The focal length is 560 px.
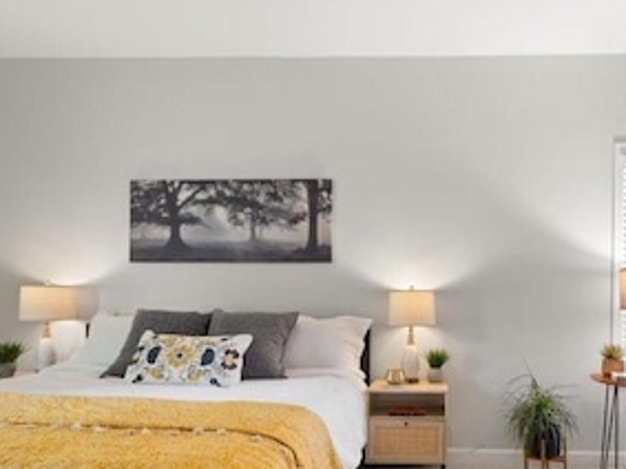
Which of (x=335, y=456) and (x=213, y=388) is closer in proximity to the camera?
(x=335, y=456)

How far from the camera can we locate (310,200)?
424 centimetres

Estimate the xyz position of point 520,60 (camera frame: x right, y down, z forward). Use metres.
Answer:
(1.51, -1.23, 3.99)

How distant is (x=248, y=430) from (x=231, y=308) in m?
2.32

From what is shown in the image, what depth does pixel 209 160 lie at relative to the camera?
4489 millimetres

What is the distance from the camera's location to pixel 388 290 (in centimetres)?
403

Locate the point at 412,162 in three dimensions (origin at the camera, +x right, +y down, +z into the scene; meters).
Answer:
(0.75, -0.50, 4.11)

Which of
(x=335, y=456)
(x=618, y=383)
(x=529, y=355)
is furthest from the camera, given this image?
(x=529, y=355)

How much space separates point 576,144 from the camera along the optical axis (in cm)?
382

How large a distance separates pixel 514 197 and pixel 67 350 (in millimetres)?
3421

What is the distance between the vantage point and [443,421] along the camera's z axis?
329 cm

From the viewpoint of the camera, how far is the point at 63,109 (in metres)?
4.80

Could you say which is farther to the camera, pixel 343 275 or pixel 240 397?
pixel 343 275

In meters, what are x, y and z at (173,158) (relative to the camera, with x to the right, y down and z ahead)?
(-0.94, -0.51, 4.56)

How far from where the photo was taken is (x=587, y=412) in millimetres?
3548

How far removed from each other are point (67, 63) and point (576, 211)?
3865 mm

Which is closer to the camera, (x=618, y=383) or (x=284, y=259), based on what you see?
(x=618, y=383)

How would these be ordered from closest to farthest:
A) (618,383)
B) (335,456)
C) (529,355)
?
1. (335,456)
2. (618,383)
3. (529,355)

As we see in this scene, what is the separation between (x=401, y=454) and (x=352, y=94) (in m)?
2.56

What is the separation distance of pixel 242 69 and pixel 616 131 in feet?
8.98

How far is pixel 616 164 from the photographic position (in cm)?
373

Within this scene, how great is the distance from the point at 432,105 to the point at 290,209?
4.16 ft

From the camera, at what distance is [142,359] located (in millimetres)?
3368
